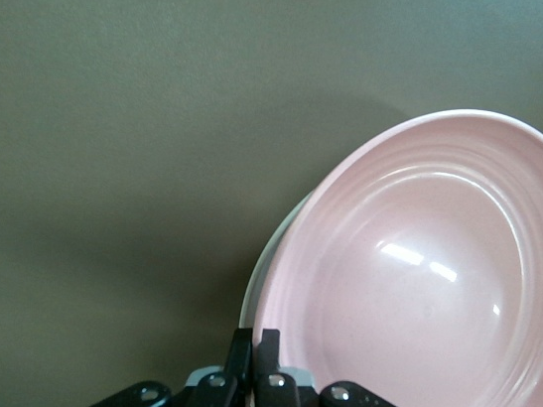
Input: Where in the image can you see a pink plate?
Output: (436, 282)
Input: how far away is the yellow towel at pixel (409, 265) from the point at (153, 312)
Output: I can't spot any yellow towel.
